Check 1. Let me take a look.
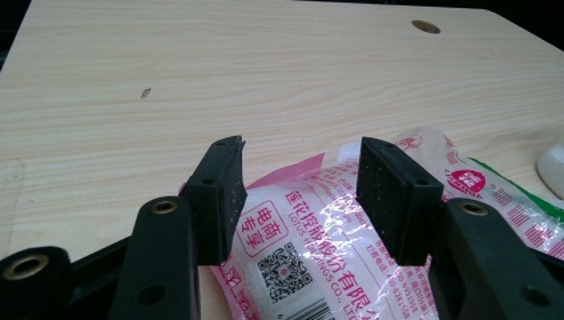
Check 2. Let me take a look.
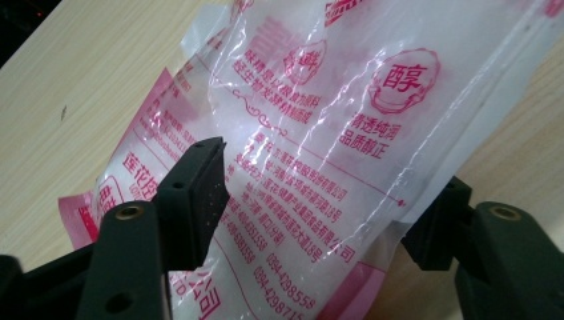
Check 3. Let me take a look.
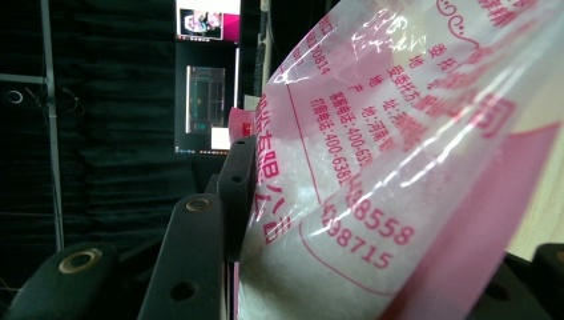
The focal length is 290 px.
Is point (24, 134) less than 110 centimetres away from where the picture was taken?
No.

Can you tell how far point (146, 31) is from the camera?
213.3 centimetres.

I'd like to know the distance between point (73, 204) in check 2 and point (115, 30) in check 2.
18.0 centimetres.

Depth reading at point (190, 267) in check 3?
5.6 centimetres.

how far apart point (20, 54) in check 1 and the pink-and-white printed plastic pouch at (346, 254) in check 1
32.7 centimetres.

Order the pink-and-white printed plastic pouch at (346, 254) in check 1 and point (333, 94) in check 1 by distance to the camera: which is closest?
The pink-and-white printed plastic pouch at (346, 254) in check 1.

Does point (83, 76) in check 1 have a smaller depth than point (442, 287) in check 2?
No.

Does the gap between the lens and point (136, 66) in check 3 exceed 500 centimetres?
No.

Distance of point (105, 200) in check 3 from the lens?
235.3 centimetres.

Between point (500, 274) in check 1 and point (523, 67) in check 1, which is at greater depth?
Point (523, 67) in check 1.

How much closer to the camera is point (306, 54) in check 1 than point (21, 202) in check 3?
201.1 centimetres.

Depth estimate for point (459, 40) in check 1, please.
46.9 centimetres.

